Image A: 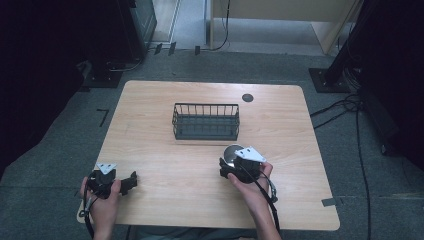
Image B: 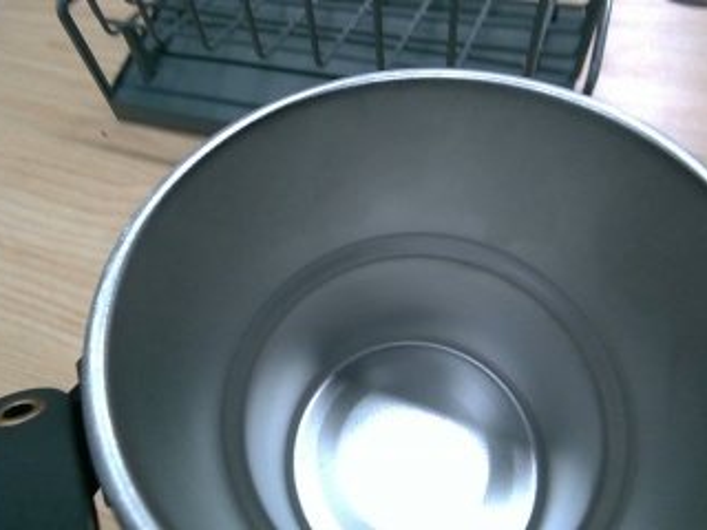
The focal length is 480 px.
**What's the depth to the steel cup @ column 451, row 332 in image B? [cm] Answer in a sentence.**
The camera is 11.1 cm from the steel cup @ column 451, row 332 in image B.

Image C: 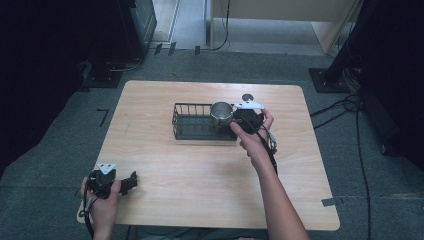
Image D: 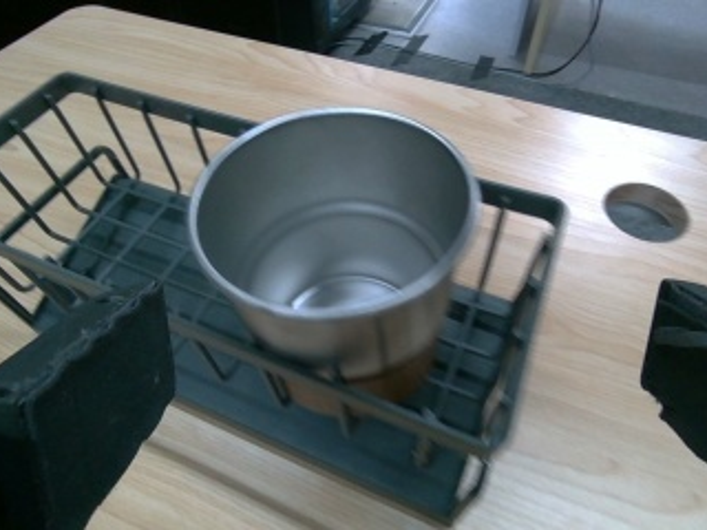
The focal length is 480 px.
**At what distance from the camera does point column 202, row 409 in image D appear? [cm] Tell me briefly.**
Estimated at 22.3 cm.

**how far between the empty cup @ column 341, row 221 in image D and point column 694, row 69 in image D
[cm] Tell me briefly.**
Close to 176.1 cm.

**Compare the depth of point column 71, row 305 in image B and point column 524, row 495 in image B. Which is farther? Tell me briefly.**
point column 71, row 305 in image B

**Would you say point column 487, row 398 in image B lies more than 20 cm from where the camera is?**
no

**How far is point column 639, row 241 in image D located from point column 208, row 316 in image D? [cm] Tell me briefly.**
Close to 24.4 cm.

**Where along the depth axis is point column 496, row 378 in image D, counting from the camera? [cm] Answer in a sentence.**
That's 18.4 cm.

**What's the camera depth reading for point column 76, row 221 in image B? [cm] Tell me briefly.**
22.3 cm from the camera.

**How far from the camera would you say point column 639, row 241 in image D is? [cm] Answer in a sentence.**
The camera is 27.7 cm from point column 639, row 241 in image D.

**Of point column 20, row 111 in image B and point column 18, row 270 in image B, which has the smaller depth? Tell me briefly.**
Point column 18, row 270 in image B, it seems.

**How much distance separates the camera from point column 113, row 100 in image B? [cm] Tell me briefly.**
Around 25.6 cm.

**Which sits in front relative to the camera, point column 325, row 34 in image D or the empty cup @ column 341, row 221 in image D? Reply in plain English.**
Looks like the empty cup @ column 341, row 221 in image D.

